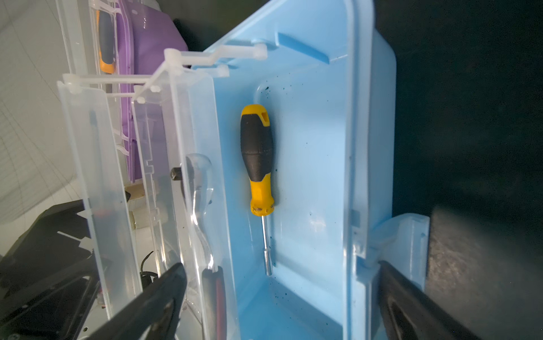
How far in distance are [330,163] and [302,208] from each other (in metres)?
0.053

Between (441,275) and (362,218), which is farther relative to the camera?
(441,275)

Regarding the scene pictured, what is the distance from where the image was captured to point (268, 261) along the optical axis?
0.232 m

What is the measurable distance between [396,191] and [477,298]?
0.067m

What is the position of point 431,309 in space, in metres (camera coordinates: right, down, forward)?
(0.053, 0.044, 0.063)

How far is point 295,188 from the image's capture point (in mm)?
188

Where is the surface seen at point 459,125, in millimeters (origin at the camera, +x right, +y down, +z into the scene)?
(103, -22, 105)

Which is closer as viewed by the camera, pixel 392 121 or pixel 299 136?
pixel 392 121

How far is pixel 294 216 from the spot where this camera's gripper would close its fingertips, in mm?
103

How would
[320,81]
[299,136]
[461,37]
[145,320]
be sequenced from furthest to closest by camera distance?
[299,136]
[320,81]
[461,37]
[145,320]

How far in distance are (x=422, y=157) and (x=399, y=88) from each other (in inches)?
1.69

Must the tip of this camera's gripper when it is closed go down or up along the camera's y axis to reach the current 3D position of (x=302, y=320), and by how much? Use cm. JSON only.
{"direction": "down", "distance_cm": 9.9}

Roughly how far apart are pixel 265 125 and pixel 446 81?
13.0cm

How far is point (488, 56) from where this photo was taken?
0.310ft

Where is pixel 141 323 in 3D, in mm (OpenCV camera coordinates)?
(-50, 55, 72)

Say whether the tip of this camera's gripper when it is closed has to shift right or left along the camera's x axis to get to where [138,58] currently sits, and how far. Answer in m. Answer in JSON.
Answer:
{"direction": "left", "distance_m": 0.181}

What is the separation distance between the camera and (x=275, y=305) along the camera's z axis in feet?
0.718

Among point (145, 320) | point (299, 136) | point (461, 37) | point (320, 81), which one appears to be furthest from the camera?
point (299, 136)

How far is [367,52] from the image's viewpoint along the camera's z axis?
0.073 m

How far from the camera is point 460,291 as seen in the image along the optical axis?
0.114 m

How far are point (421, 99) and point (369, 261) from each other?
96 mm

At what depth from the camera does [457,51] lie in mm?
102

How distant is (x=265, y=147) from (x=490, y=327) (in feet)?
0.595

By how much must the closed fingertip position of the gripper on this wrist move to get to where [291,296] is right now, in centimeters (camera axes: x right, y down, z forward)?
(2.0, 8.3, 11.8)

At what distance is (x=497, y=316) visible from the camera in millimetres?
104

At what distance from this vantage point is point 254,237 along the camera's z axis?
0.226 metres

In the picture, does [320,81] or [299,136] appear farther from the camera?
[299,136]
